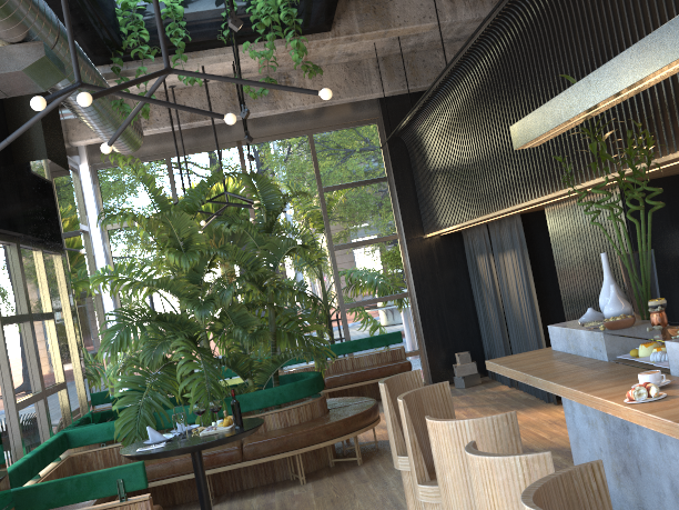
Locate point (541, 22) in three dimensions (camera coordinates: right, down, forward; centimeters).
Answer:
(145, -166, 693)

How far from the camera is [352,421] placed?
29.5 ft

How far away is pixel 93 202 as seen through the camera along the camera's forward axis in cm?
1312

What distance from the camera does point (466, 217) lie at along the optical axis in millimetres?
10630

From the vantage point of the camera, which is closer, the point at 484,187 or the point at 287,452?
the point at 287,452

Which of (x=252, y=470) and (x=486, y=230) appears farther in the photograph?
(x=486, y=230)

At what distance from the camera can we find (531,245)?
10415mm

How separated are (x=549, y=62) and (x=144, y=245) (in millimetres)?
7761

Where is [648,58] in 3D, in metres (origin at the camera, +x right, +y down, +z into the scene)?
(1.24, -0.79, 3.86)

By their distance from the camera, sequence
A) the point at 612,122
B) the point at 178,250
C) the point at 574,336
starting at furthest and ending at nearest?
the point at 178,250 > the point at 612,122 > the point at 574,336

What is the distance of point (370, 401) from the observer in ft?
31.9

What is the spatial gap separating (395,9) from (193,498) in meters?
4.92

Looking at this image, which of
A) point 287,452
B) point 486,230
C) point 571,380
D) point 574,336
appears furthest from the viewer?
point 486,230

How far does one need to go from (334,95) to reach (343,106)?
803 millimetres

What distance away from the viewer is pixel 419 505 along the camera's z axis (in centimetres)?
539

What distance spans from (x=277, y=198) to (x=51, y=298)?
2.35 m

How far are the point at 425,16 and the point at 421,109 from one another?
6.78 ft

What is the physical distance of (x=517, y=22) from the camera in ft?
24.1

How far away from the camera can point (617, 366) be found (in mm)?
4807

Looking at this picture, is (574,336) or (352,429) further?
(352,429)

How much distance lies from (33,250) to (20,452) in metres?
1.94

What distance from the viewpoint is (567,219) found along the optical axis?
8.78 meters

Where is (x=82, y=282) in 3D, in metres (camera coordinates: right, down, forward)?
(-2.47, 0.26, 9.77)
